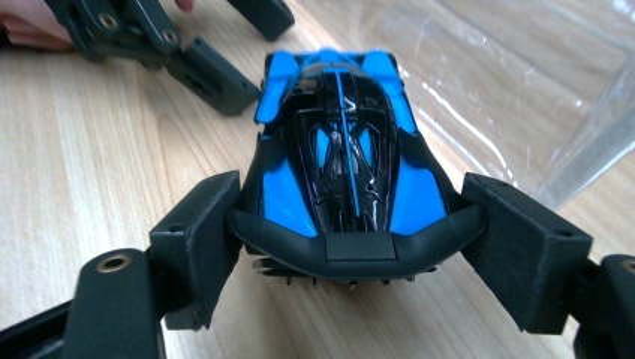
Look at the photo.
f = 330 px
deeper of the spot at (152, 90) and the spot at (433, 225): The spot at (152, 90).
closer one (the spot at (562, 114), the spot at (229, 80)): The spot at (229, 80).
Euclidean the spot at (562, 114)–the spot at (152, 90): 9.4 in.
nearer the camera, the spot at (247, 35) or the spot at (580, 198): The spot at (580, 198).
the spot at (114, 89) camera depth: 7.0 in.
